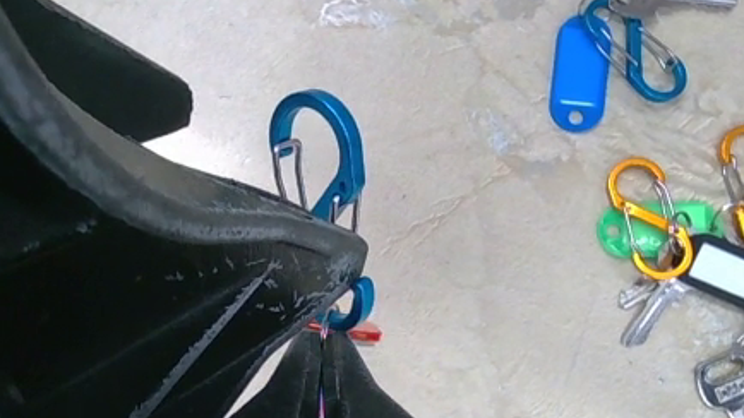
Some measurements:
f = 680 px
[request] If a scanner moves across this frame left to right, which of the blue tag located at 580,72 or the blue clip located at 347,184 gets scanned earlier?
[reply] The blue clip
[request] Does the right side of the frame lie nearer to the blue tag located at 580,72 than the left side does?
[reply] Yes
[request] If the blue tag located at 580,72 were moved to exactly where the blue clip located at 347,184 is, would it look bigger in the photo?
[reply] Yes
[request] Cropping away the lower part of the picture bit by bit, which of the blue clip located at 347,184 or the blue tag located at 580,72 is the last to remain?
[reply] The blue tag
